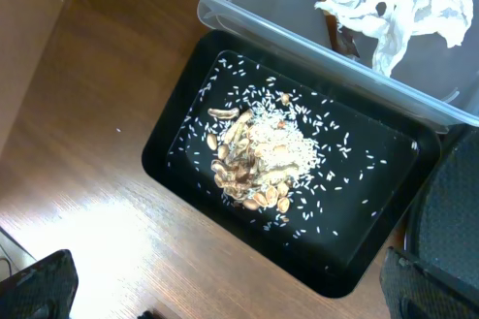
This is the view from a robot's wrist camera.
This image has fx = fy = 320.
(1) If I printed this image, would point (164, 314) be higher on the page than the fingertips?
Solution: no
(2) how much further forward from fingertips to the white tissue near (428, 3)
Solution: approx. 24.1 centimeters
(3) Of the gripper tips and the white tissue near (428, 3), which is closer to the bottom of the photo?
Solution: the gripper tips
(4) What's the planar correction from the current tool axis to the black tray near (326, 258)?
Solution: right: 10.3 centimeters / down: 18.0 centimeters
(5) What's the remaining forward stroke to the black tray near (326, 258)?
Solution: approx. 18.7 centimeters
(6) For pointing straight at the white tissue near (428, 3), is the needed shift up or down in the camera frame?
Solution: up
